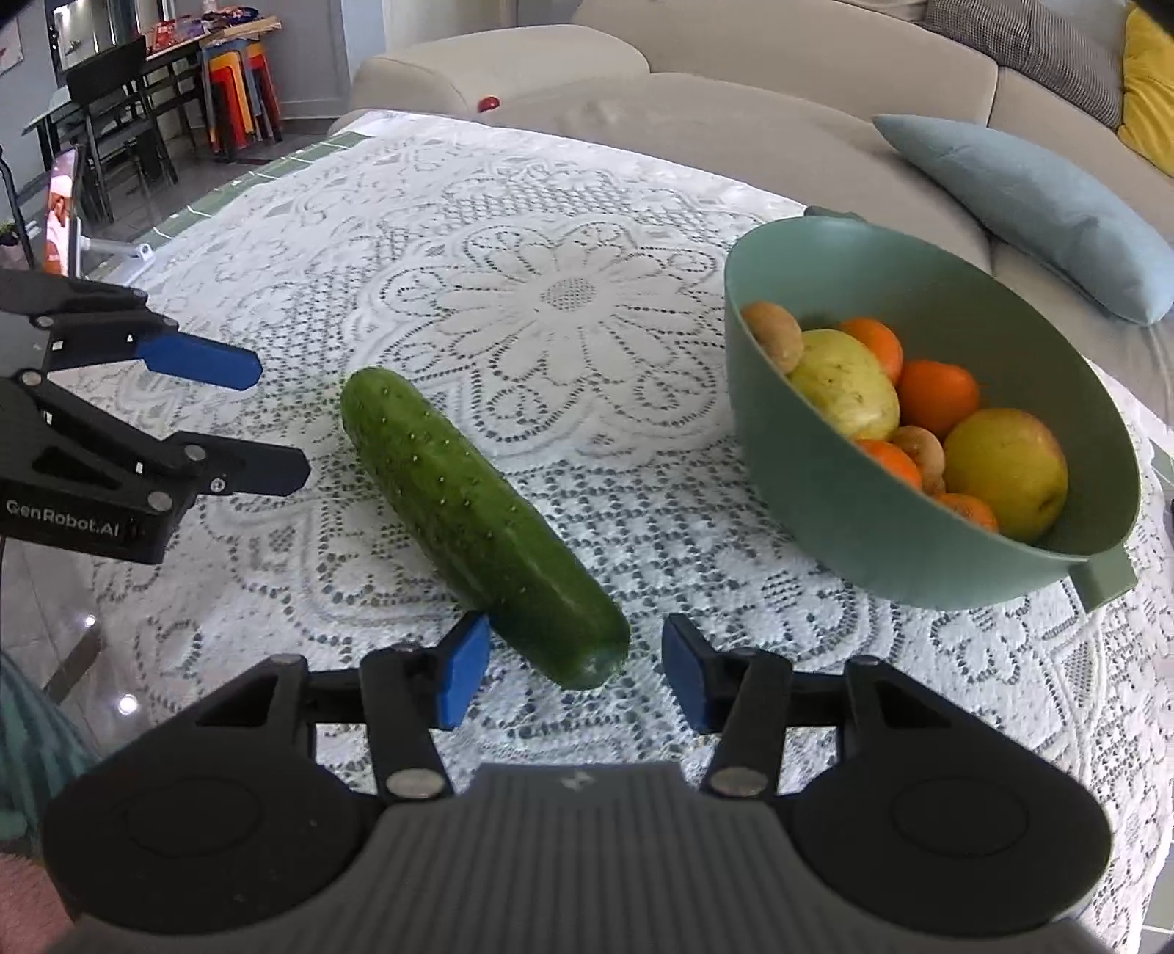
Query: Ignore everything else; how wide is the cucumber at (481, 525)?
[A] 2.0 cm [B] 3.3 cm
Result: [B] 3.3 cm
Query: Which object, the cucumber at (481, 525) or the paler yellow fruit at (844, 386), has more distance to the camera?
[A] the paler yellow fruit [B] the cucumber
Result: [A] the paler yellow fruit
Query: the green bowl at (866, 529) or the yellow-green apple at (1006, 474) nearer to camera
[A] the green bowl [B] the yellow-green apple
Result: [A] the green bowl
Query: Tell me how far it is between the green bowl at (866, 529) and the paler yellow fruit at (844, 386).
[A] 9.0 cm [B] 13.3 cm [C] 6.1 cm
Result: [C] 6.1 cm
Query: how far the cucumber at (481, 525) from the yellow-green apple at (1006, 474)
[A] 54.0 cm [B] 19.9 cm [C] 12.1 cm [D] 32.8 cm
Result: [B] 19.9 cm
